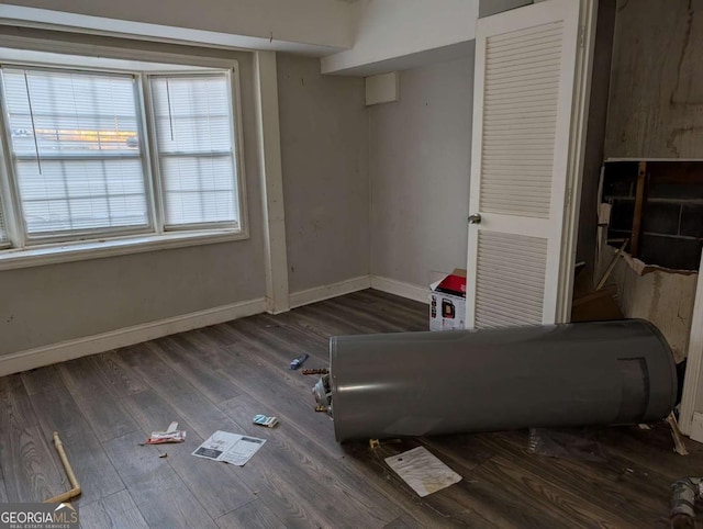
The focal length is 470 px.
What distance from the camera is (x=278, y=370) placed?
308 cm

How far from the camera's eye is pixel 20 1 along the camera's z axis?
2.52m

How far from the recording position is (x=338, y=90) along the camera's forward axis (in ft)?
14.4

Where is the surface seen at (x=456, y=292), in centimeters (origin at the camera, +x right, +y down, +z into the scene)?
(77, 21, 341)

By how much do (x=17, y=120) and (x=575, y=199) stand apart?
3.53m

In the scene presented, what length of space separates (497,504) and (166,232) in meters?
3.12

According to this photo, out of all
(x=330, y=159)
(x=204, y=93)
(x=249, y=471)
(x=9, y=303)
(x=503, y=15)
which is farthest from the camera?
(x=330, y=159)

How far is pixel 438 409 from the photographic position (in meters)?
2.09

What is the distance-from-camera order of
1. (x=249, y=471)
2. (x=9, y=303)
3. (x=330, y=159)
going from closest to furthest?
(x=249, y=471), (x=9, y=303), (x=330, y=159)

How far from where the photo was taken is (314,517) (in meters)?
1.82

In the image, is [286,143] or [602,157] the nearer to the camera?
[602,157]

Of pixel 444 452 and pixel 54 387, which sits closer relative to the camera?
pixel 444 452

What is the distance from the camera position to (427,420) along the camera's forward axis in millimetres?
2100

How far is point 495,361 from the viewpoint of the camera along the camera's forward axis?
6.97 ft

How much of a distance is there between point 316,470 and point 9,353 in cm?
236

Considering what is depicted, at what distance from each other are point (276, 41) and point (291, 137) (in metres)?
0.86

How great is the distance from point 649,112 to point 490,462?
229cm

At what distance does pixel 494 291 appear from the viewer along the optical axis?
114 inches

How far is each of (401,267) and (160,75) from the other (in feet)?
8.80

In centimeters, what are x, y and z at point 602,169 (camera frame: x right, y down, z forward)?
(166, -63, 307)

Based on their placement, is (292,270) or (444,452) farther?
(292,270)

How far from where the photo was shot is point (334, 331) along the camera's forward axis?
3.72 m

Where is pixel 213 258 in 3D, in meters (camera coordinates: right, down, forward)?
(-1.16, -0.05, 3.91)
